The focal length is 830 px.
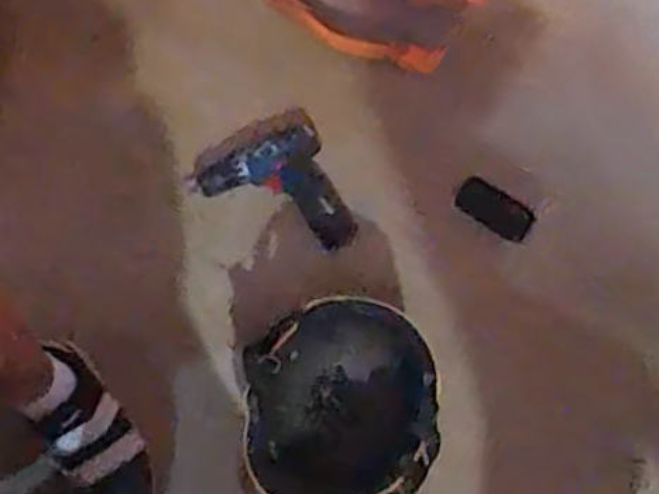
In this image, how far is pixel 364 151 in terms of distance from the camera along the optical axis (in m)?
1.25

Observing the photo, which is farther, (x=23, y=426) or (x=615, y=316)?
(x=615, y=316)

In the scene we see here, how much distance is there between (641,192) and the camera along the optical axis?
3.896 feet

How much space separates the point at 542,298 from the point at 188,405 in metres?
0.52

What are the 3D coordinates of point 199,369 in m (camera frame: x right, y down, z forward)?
(-0.173, 0.163, 1.095)

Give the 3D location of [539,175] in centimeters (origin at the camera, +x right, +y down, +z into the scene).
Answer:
(30.2, -10.2, 119.8)

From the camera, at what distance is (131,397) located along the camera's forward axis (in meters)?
1.07

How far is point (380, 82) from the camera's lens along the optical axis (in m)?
1.28

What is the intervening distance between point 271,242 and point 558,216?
0.41 metres

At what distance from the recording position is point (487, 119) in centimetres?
121.5

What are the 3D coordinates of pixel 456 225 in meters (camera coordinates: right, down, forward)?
(0.184, -0.031, 1.202)

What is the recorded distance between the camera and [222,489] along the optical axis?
1.05 m

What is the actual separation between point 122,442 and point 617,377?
0.67m

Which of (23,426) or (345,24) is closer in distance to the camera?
(23,426)

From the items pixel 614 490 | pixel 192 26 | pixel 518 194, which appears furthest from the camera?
pixel 192 26

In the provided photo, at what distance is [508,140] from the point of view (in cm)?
121.1

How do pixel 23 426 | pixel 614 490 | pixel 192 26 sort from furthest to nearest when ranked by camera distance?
pixel 192 26 → pixel 614 490 → pixel 23 426

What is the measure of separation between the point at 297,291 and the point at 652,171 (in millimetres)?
534

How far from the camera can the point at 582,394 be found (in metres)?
1.14

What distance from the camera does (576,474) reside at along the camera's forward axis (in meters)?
1.10

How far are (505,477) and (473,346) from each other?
185mm

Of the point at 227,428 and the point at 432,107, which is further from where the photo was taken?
the point at 432,107

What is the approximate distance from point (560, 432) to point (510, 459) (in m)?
0.08
